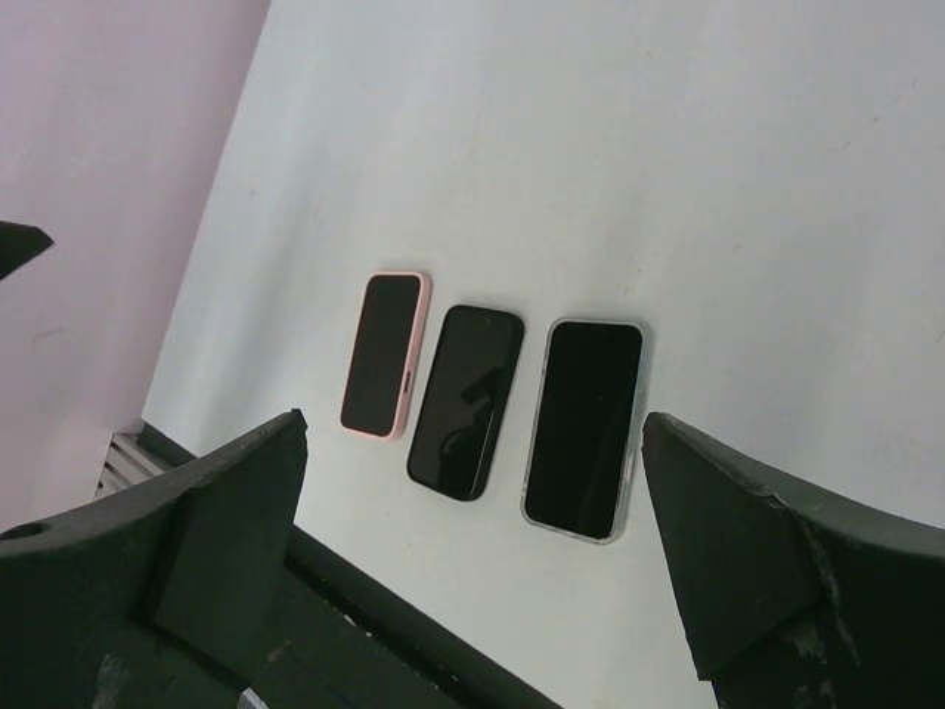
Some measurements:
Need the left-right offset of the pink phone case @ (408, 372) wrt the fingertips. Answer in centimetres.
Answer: left: 6.1
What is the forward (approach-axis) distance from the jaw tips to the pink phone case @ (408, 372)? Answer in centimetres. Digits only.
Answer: 22.8
